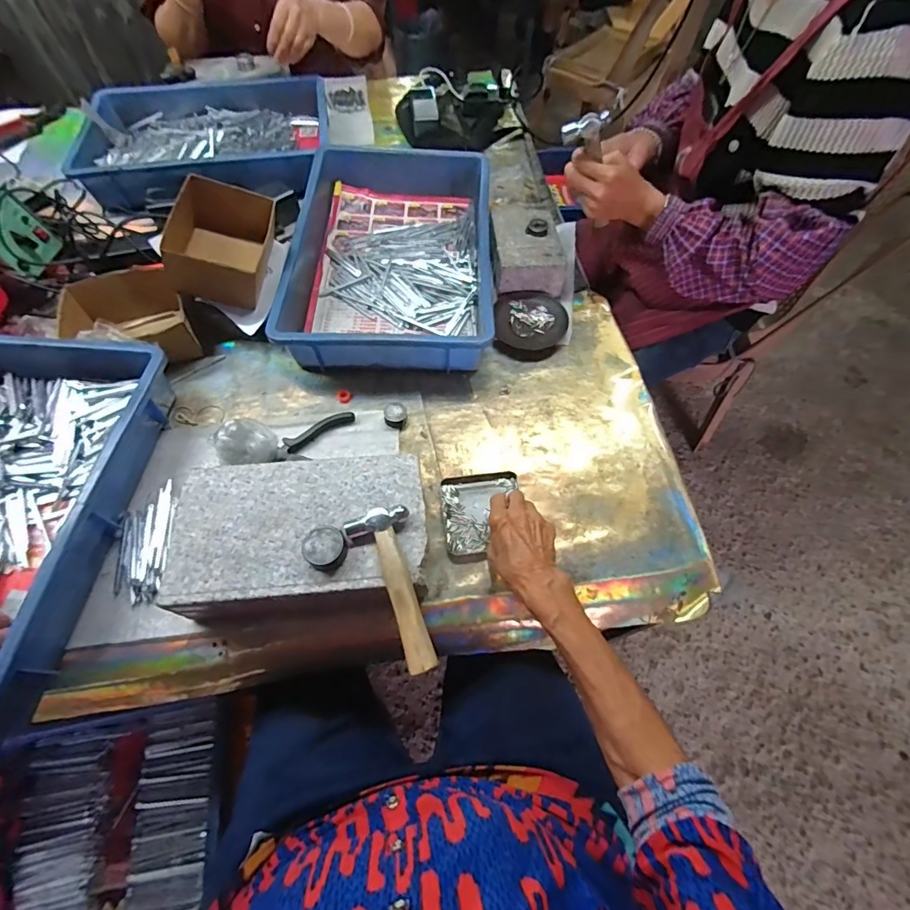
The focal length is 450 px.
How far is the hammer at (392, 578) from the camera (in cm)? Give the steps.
Edges: (366, 513), (437, 665)
True span across the view ≈ 15.2 cm
Apparent span = √((437 − 366)² + (665 − 513)²) = 168 px
Depth = focal length × true span ÷ apparent span = 450 × 15.2 ÷ 168 = 40.7 cm
